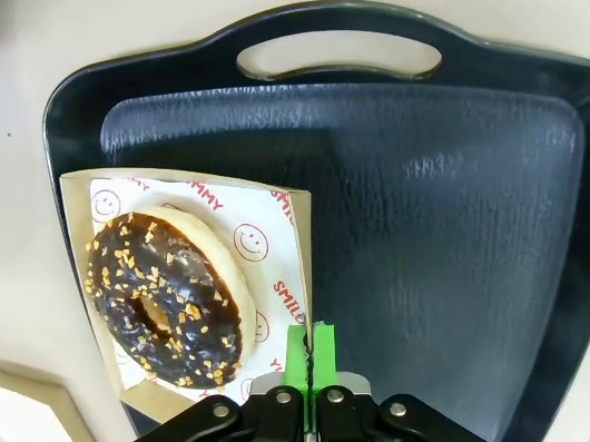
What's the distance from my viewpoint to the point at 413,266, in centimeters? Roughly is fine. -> Roughly 20 centimeters
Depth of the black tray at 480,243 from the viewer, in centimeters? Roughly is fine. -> Roughly 19 centimeters
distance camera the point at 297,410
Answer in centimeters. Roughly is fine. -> Roughly 10 centimeters
